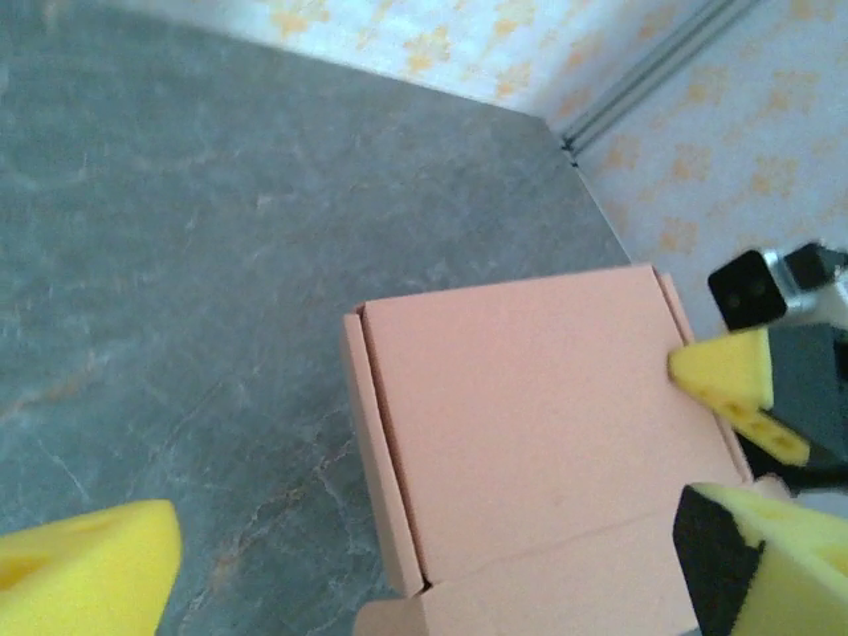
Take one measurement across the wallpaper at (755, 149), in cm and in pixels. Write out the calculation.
Actual span: about 27.8 cm
Endpoints: (686, 67), (836, 244)
Span in the image = sqrt((836 - 686)^2 + (244 - 67)^2) = 232 px
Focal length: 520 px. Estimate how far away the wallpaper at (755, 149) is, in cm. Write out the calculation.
Distance = focal length * actual span / span in the image = 520 * 27.8 / 232 = 62.3 cm
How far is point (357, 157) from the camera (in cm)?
40.6
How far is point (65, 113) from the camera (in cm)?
27.2
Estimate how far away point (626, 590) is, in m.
0.18
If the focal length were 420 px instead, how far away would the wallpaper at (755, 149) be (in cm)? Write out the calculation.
Distance = focal length * actual span / span in the image = 420 * 27.8 / 232 = 50.3 cm
